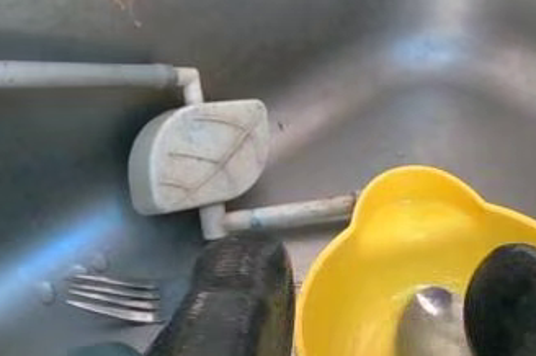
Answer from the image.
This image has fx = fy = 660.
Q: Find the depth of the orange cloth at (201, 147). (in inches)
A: Orange cloth not visible.
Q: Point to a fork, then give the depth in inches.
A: (118, 298), 11.6 in
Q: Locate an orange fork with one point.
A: No orange fork in view.
